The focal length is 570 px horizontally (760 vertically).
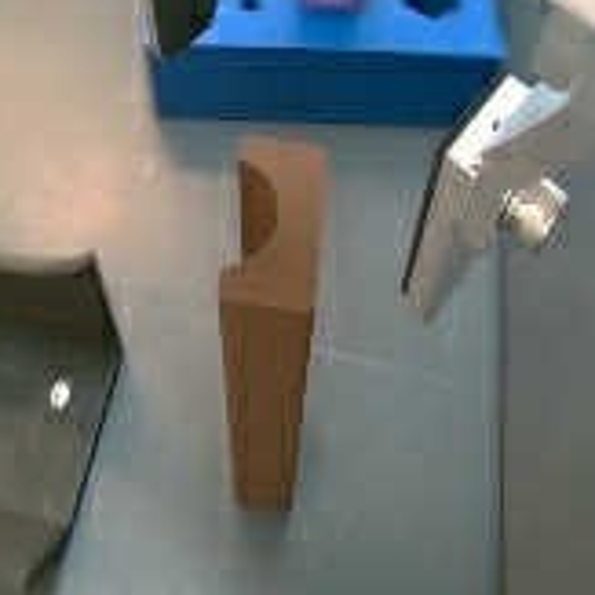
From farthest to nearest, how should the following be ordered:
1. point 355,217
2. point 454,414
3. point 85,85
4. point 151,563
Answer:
point 85,85 → point 355,217 → point 454,414 → point 151,563

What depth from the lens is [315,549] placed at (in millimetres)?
284

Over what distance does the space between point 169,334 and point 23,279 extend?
8.4 centimetres

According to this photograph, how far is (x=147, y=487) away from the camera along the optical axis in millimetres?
291

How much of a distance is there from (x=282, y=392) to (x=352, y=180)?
20.2 centimetres

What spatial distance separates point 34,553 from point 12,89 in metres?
0.261

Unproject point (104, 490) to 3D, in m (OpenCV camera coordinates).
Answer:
(-0.098, 0.074, 0.289)

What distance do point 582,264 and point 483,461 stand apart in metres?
0.094

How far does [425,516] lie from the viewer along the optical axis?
0.965 feet

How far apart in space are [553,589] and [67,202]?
0.311 meters

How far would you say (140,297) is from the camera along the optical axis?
334mm

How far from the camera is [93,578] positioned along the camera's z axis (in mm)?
272

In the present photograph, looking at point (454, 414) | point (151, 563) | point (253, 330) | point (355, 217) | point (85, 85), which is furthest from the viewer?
point (85, 85)

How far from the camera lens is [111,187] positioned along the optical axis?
1.196ft

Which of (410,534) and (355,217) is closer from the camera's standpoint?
(410,534)

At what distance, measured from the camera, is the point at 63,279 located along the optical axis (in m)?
0.264

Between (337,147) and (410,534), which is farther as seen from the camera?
(337,147)

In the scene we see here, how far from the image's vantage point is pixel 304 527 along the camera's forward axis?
0.288 metres

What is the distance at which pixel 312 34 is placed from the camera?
1.175ft

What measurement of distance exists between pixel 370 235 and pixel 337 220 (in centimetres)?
2.2

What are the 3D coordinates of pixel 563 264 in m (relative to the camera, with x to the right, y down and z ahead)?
(0.144, -0.014, 0.316)

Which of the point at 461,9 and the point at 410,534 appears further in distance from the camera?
the point at 461,9

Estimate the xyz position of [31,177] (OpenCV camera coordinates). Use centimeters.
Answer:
(-17.7, -6.0, 36.5)
